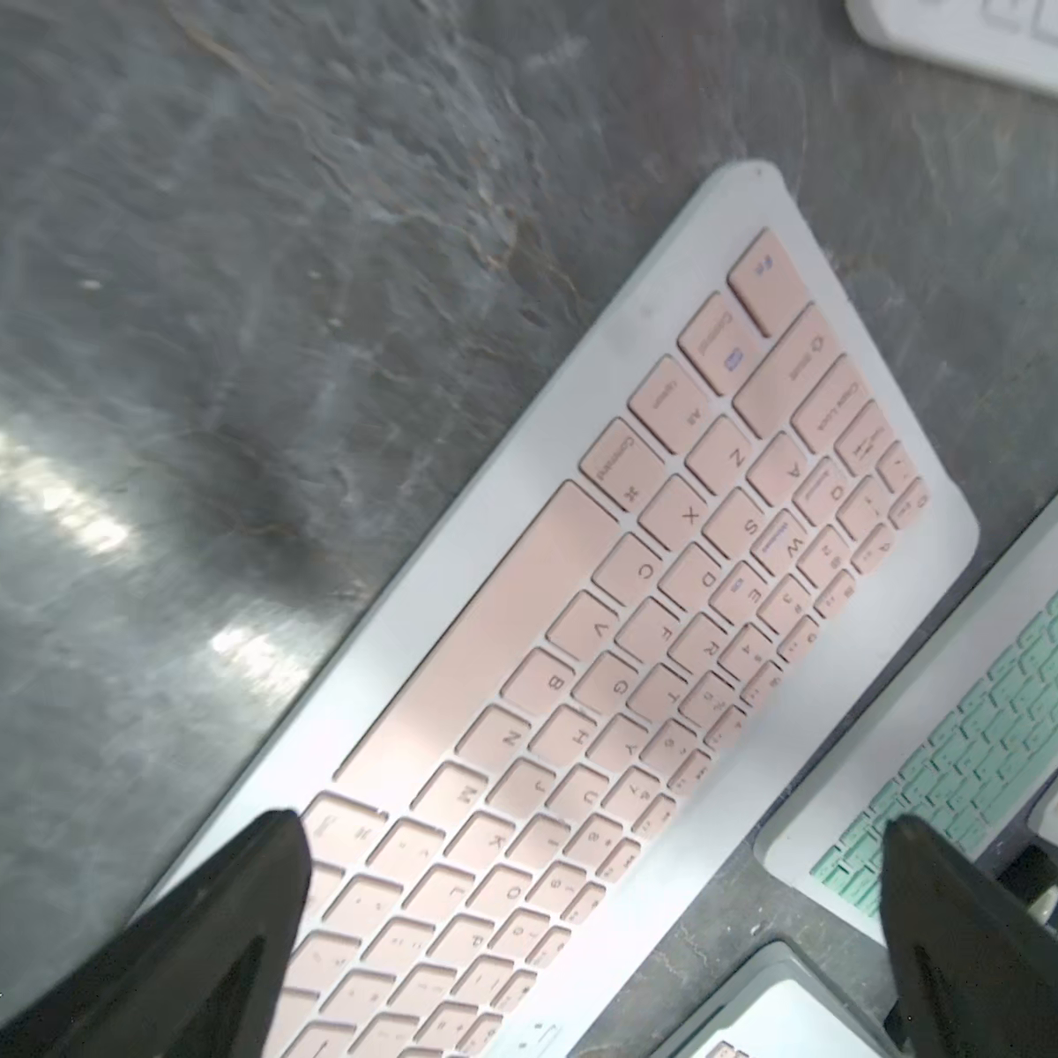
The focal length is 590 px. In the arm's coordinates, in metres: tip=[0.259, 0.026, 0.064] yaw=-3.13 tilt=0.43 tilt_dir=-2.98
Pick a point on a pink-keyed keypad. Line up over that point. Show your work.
Pink-keyed keypad: at (734, 504)
Going straight down, the gripper lands at: (496, 661)
Gap right in the image ≈ 0.064 m
Gap up in the image ≈ 0.026 m
Image right, in the arm's axes = (cos(yaw), sin(yaw)) = (cos(-3.13), sin(-3.13)) = (-1.000, -0.012)
Image up, in the arm's axes = (-sin(yaw), cos(yaw)) = (0.012, -1.000)
Move = gap right * image right + gap up * image up = 0.064 * (-1.000, -0.012) + 0.026 * (0.012, -1.000) = (-0.064, -0.027) m
New position = tip + move = (0.259, 0.026) + (-0.064, -0.027) = (0.195, -0.001) m
Distance to move = sqrt((-0.064)^2 + (-0.027)^2) = 0.069 m
Lined up before the move (within 0.02 m)? 0.069 >= 0.02, so no
